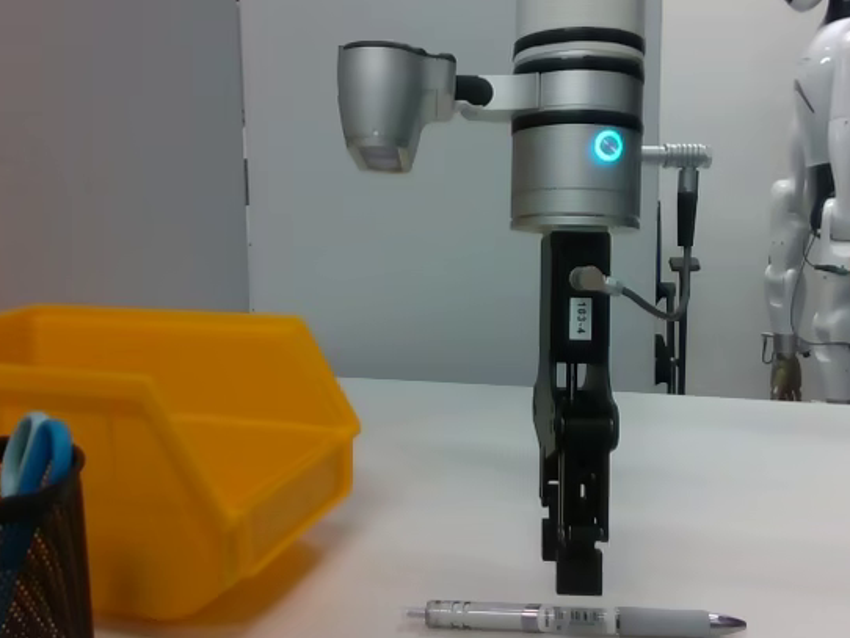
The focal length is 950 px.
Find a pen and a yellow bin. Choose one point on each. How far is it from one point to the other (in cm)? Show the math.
Pen: pixel (441, 615), depth ≈ 43.0 cm
Yellow bin: pixel (212, 420), depth ≈ 54.9 cm
Difference in the image plane ≈ 14.7 cm
Depth difference = 54.9 − 43.0 = 11.9 cm
Straight-line distance = √(difference in the image plane² + depth difference²) = √(14.7² + 11.9²) = 18.9 cm
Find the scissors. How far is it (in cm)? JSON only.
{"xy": [41, 450], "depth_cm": 35.4}
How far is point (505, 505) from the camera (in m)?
0.576
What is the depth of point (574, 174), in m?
0.405
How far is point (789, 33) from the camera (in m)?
2.438
